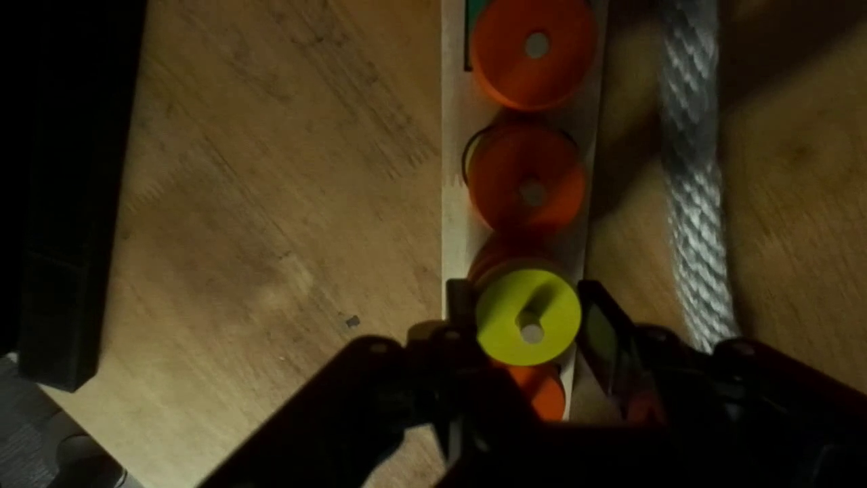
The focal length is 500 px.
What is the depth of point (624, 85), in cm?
17.8
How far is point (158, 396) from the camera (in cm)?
23.3
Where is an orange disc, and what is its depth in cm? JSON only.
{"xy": [534, 34], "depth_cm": 14.0}
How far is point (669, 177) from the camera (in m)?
0.18
